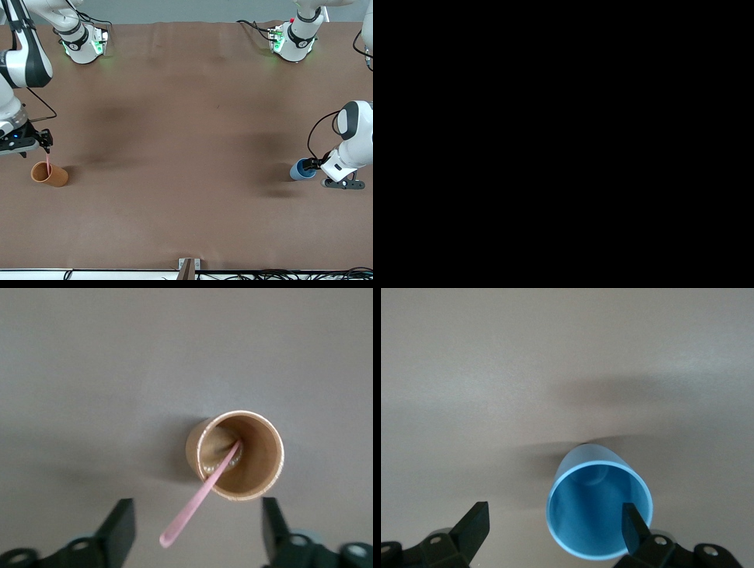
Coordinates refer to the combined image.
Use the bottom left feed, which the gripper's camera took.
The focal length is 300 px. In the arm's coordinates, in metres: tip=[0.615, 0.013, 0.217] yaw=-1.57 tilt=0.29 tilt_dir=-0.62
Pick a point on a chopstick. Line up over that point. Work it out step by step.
Chopstick: at (201, 497)
Where the gripper would land: (178, 470)
Gap right in the image ≈ 0.009 m
Gap up in the image ≈ -0.005 m
Image right, in the arm's axes = (cos(yaw), sin(yaw)) = (cos(-1.57), sin(-1.57)) = (0.001, -1.000)
Image up, in the arm's axes = (-sin(yaw), cos(yaw)) = (1.000, 0.001)
Move = gap right × image right + gap up × image up = 0.009 × (0.001, -1.000) + (-0.005) × (1.000, 0.001) = (-0.005, -0.009) m
New position = tip + move = (0.615, 0.013) + (-0.005, -0.009) = (0.610, 0.004) m
Distance to move = √((-0.005)² + (-0.009)²) = 0.010 m
Lined up before moving (within 0.02 m)? 0.010 < 0.02, so yes
